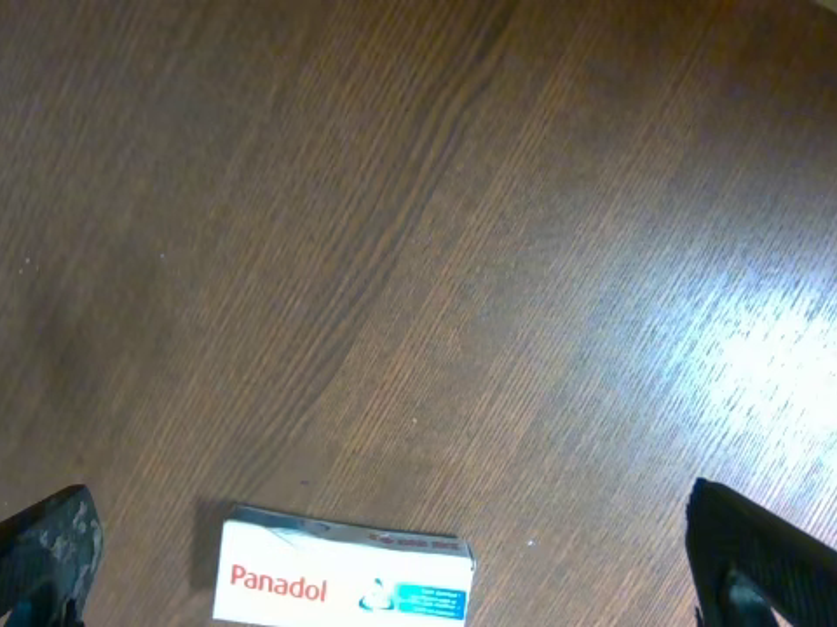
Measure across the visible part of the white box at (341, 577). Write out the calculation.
True size ≈ 11.9 cm
Edge pixels: (220, 561), (467, 595)
Size in pixels = √((467 − 220)² + (595 − 561)²) = 249 px
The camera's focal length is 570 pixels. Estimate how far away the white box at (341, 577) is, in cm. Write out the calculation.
Depth = focal length × true size / size in pixels = 570 × 11.9 / 249 = 27.2 cm
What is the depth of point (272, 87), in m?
0.29
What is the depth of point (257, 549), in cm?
27.0
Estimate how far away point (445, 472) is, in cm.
29.5
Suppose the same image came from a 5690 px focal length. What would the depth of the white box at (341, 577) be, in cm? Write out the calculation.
Depth = focal length × true size / size in pixels = 5690 × 11.9 / 249 = 271.9 cm
